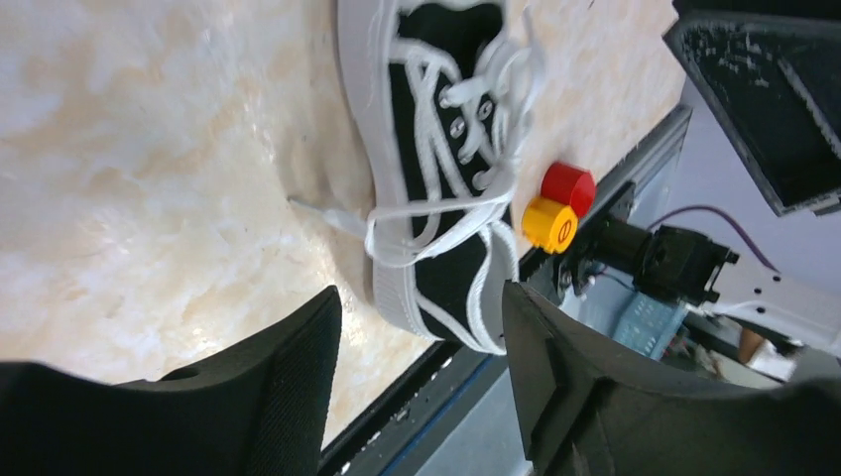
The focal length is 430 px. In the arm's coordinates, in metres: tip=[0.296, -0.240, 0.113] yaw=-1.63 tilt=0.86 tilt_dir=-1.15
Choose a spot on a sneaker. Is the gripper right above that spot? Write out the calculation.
Sneaker: at (442, 78)
Where the gripper would land: (279, 207)
Offset right in the image: about 0.062 m
Offset up in the image: about 0.059 m
Image right, in the arm's axes = (cos(yaw), sin(yaw)) = (cos(-1.63), sin(-1.63)) = (-0.059, -0.998)
Image up, in the arm's axes = (-sin(yaw), cos(yaw)) = (0.998, -0.059)
Move = offset right * image right + offset up * image up = 0.062 * (-0.059, -0.998) + 0.059 * (0.998, -0.059) = (0.055, -0.065) m
Target = tip + move = (0.296, -0.240) + (0.055, -0.065) = (0.351, -0.305) m
Length of the move = sqrt(0.055^2 + (-0.065)^2) = 0.085 m
Lined up (within 0.02 m)? 0.085 >= 0.02, so no
